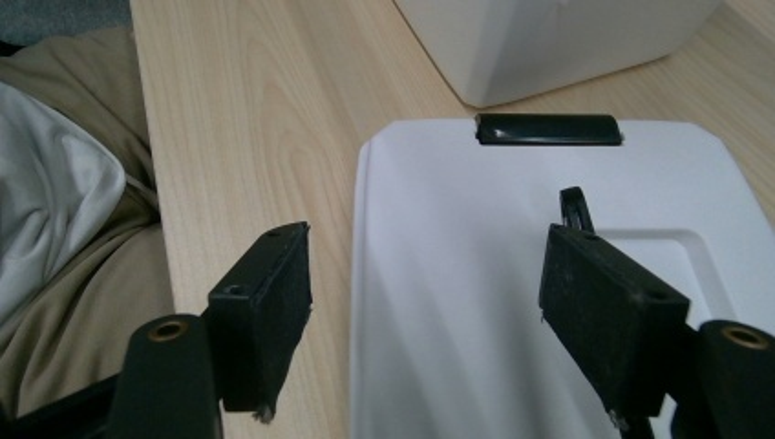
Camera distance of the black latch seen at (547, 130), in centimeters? approximately 18 centimeters
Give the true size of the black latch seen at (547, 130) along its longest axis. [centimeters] approximately 7 centimeters
